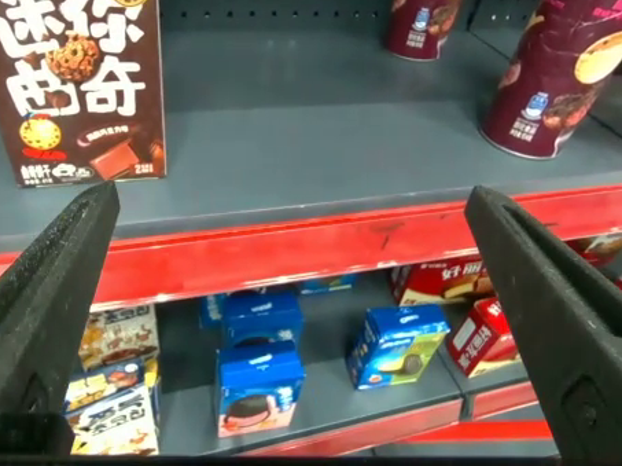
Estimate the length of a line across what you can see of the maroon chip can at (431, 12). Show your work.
Real span ≈ 6.2 cm
Endpoints: (392, 1), (453, 19)
Span in pixels = √((453 − 392)² + (19 − 1)²) = 64 px
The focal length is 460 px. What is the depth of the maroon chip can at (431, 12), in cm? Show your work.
Depth = focal length × real span / span in pixels = 460 × 6.2 / 64 = 44.6 cm
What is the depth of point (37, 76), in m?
0.233
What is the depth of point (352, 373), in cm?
64.1
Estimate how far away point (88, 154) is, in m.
0.273
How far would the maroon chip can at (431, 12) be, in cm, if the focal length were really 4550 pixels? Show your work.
Depth = focal length × real span / span in pixels = 4550 × 6.2 / 64 = 440.8 cm
